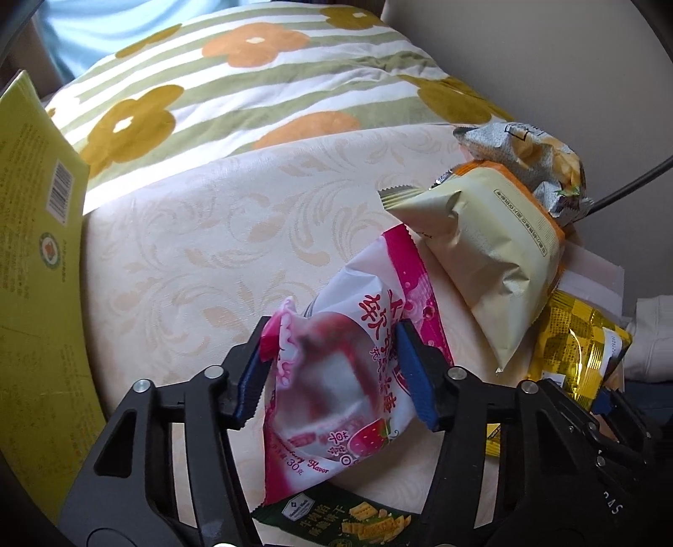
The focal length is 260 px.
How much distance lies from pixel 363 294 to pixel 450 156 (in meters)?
0.151

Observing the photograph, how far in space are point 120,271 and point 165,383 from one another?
73mm

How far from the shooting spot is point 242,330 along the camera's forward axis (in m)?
0.123

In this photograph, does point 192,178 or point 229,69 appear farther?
point 229,69

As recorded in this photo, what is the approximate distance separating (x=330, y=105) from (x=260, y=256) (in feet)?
1.210

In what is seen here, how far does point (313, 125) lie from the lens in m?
0.347

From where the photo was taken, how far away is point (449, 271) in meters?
0.135

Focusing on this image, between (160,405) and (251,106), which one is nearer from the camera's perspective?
(160,405)

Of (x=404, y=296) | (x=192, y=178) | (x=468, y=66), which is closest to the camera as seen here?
(x=404, y=296)

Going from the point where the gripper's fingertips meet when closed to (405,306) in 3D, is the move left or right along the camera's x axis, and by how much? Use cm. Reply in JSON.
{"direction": "right", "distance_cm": 3.3}

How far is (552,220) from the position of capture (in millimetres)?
113

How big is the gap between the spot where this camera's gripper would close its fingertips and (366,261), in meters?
0.038

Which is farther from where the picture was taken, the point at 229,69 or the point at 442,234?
the point at 229,69

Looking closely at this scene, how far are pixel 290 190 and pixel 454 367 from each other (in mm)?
129

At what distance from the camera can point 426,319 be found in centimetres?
11.7

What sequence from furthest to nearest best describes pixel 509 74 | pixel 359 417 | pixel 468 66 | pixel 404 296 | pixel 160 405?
pixel 468 66
pixel 509 74
pixel 404 296
pixel 359 417
pixel 160 405

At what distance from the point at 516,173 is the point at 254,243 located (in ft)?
0.584

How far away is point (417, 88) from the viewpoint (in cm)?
42.4

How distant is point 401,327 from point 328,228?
0.071 m

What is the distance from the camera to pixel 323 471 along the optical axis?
0.266 ft

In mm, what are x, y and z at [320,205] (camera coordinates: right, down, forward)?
(-9, -32, 152)

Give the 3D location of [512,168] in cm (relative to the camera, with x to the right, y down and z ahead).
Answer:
(12.3, -6.3, 14.1)

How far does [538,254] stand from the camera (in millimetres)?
101

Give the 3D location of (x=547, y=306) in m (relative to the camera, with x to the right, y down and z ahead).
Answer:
(0.150, 0.033, 0.136)

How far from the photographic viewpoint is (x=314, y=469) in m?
0.081

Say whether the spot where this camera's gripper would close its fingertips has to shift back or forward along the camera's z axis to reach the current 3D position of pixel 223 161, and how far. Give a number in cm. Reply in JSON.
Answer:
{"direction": "forward", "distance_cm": 2.6}

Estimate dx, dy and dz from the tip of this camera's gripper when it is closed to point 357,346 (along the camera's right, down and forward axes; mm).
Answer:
(9, -1, -34)
